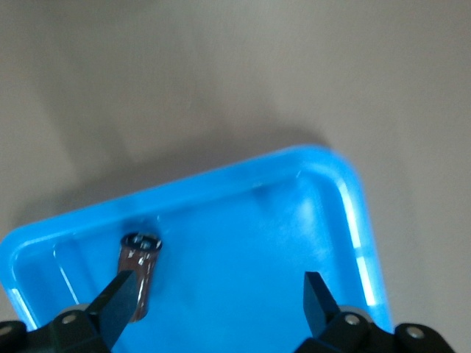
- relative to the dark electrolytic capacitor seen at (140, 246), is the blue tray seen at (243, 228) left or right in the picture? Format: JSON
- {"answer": "right"}
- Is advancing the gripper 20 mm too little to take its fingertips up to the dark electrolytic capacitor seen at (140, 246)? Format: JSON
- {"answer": true}
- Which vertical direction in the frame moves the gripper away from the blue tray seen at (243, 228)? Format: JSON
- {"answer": "down"}
